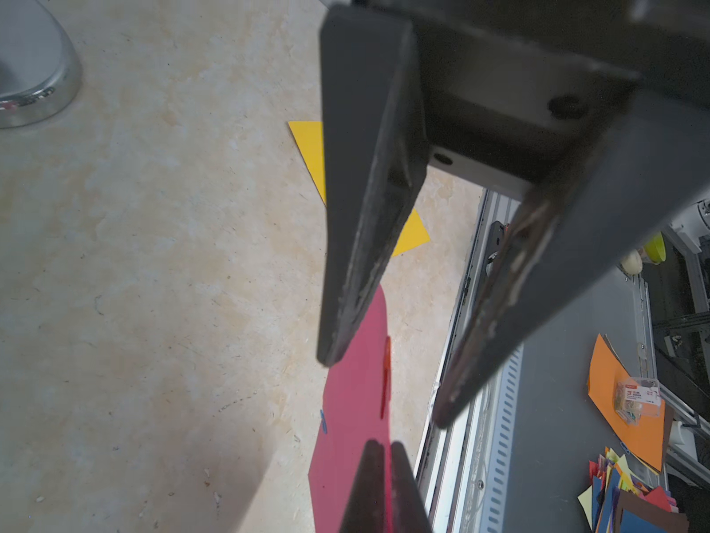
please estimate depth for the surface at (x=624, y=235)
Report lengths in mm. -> About 50mm
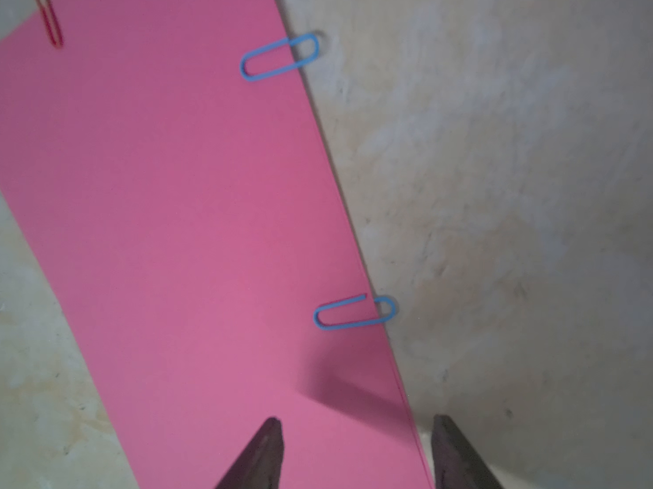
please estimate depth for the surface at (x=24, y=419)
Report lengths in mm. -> About 188mm
